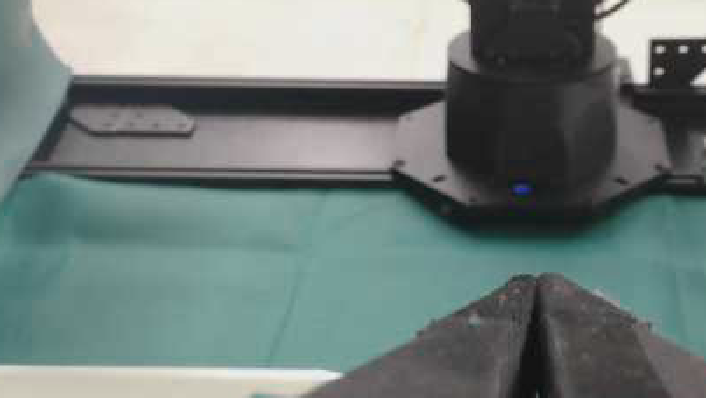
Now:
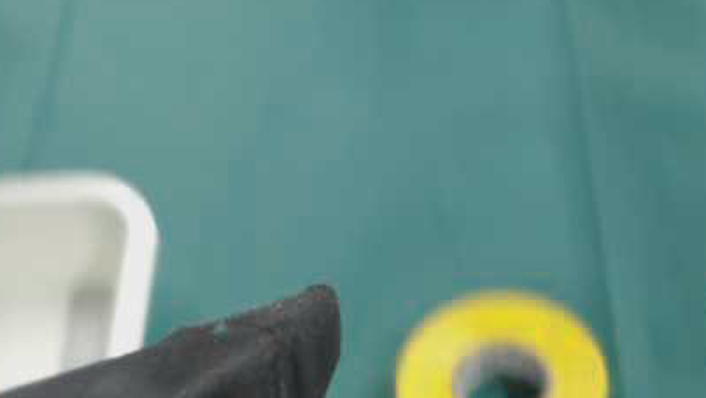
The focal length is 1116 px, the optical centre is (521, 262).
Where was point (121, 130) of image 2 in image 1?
[331, 350]
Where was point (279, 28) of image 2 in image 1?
[455, 295]
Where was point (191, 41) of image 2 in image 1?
[388, 297]
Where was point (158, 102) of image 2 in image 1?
[360, 334]
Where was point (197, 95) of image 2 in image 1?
[390, 332]
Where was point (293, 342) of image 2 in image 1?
on the gripper
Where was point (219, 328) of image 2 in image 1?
on the gripper
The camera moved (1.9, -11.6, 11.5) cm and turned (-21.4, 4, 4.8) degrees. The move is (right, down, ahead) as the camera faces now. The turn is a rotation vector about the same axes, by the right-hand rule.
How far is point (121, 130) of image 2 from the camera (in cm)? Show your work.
Same point in image 1: (331, 350)
Lens distortion: small
With the camera's turn undone = (331, 350) rotated by (21.4, -4, -4.8) degrees = (230, -58)
Parallax in y = -58 - 130 = -188 px
Pixels from centre = -58 - 262 = -320 px
Depth = (focal length * move down - pixels from centre * move ahead) / parallax = (1116 * (-11.6) - (-320) * 11.5) / (-188) = (-12945.6 - (-3680)) / (-188) = -9265.6 / (-188) = 49.3 cm
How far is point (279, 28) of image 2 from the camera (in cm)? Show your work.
Same point in image 1: (455, 295)
Lens distortion: small
With the camera's turn undone = (455, 295) rotated by (21.4, -4, -4.8) degrees = (354, -129)
Parallax in y = -129 - 28 = -157 px
Pixels from centre = -129 - 262 = -391 px
Depth = (focal length * move down - pixels from centre * move ahead) / parallax = (1116 * (-11.6) - (-391) * 11.5) / (-157) = (-12945.6 - (-4496.5)) / (-157) = -8449.1 / (-157) = 53.8 cm
